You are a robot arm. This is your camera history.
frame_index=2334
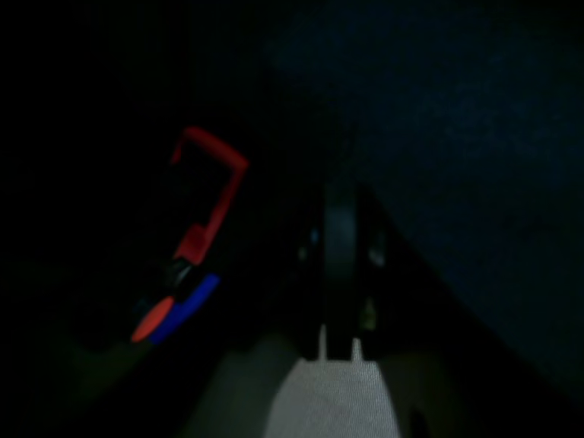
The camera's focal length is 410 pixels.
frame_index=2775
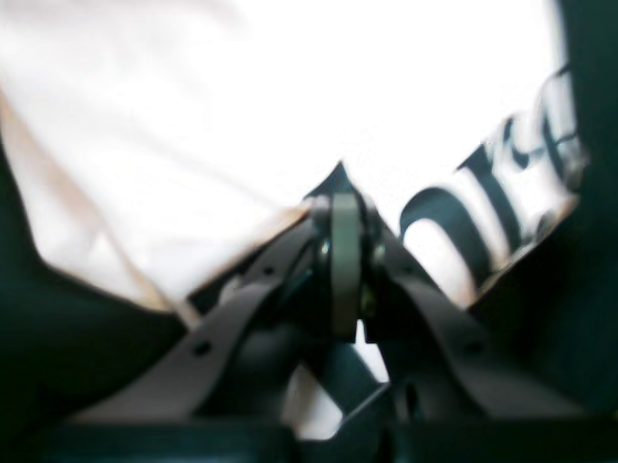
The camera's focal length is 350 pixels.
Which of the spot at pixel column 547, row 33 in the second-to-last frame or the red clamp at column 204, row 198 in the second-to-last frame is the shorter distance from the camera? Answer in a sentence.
Measured from the camera, the closer of the spot at pixel column 547, row 33 in the second-to-last frame and the red clamp at column 204, row 198 in the second-to-last frame is the spot at pixel column 547, row 33 in the second-to-last frame.

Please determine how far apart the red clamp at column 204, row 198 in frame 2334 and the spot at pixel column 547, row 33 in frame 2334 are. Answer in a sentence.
Between the red clamp at column 204, row 198 in frame 2334 and the spot at pixel column 547, row 33 in frame 2334, the distance is 5.1 inches.

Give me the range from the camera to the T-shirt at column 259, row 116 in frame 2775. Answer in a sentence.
Measured from the camera, the T-shirt at column 259, row 116 in frame 2775 is 5.4 inches away.

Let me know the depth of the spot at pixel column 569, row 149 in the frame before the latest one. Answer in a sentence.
The estimated depth of the spot at pixel column 569, row 149 in the frame before the latest one from the camera is 4.7 inches.

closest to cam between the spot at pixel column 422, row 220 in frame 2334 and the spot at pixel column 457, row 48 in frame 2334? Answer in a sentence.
Of the spot at pixel column 422, row 220 in frame 2334 and the spot at pixel column 457, row 48 in frame 2334, the lower depth value goes to the spot at pixel column 457, row 48 in frame 2334.

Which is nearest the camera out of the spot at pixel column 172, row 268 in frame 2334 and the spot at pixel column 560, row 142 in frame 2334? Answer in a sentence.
Between the spot at pixel column 172, row 268 in frame 2334 and the spot at pixel column 560, row 142 in frame 2334, the one that comes first in depth is the spot at pixel column 560, row 142 in frame 2334.

